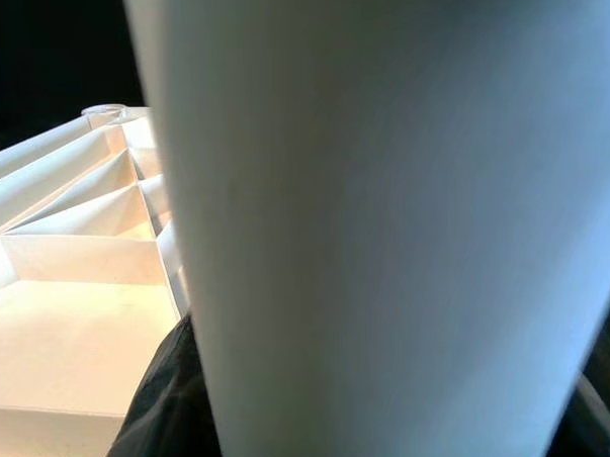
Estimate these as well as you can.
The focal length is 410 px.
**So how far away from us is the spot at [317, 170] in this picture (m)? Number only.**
0.049

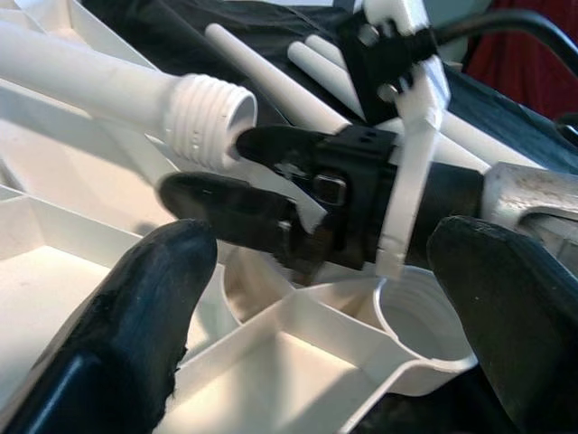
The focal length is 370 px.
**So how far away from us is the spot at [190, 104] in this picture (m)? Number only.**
0.153

